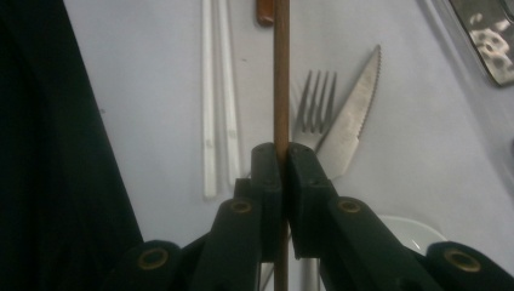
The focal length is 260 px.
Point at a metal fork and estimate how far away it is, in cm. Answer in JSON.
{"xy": [313, 124], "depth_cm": 17.8}
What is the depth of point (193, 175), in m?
0.165
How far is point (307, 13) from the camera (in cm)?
19.0
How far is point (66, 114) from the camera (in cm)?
18.1
